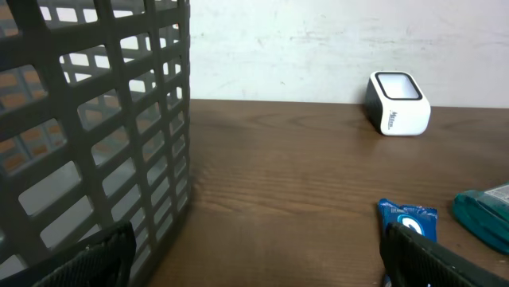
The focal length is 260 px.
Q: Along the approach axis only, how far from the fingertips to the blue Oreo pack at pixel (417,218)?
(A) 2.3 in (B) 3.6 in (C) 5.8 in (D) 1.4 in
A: C
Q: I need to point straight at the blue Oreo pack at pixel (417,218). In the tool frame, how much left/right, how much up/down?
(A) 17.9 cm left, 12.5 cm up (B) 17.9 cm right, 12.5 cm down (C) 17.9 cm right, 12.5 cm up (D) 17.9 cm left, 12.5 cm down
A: B
